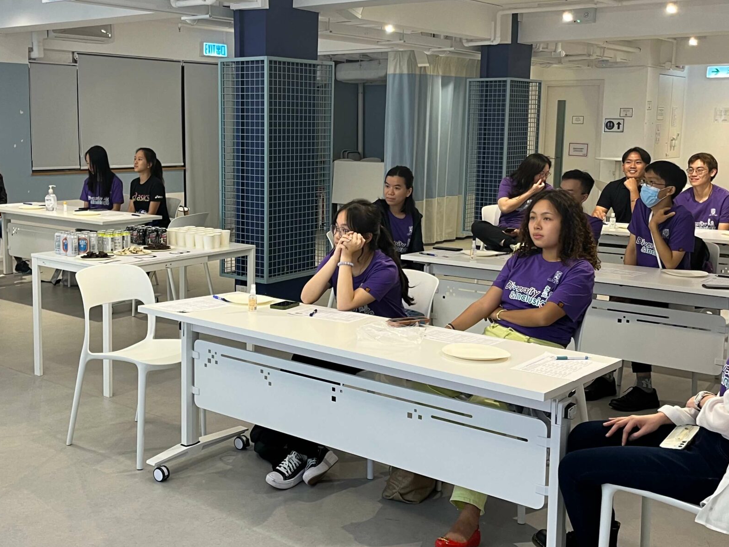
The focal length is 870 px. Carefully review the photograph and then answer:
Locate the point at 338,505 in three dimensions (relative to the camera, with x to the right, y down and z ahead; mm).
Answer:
(-109, 934, 3549)

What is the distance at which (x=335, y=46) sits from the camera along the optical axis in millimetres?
11162

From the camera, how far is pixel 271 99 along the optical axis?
669 cm

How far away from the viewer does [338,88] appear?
1416 cm

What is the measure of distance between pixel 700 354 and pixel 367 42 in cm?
687

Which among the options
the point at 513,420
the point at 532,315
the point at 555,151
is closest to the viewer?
the point at 513,420

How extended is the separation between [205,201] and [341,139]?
3.48m

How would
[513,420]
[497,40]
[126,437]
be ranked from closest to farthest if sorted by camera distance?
[513,420]
[126,437]
[497,40]

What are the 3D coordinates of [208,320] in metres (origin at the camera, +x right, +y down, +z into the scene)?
(-0.63, 0.19, 3.52)

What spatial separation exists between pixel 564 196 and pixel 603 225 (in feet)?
11.0

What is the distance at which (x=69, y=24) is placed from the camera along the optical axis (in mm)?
8111

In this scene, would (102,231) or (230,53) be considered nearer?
(102,231)

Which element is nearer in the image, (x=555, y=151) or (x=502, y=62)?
(x=502, y=62)

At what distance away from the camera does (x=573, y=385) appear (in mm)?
2785

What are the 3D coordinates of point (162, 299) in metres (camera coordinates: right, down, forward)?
(-1.77, 0.23, 7.55)

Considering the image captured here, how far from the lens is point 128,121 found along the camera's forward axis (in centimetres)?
1027

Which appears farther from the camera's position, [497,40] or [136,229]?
[497,40]

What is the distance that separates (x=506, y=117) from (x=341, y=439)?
6.77 metres

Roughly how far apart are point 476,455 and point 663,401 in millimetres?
2545

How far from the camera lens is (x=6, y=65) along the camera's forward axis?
29.7 ft

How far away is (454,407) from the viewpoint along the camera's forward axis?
117 inches

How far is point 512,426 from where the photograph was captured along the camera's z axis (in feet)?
9.35

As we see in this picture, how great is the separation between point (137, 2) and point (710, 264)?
184 inches
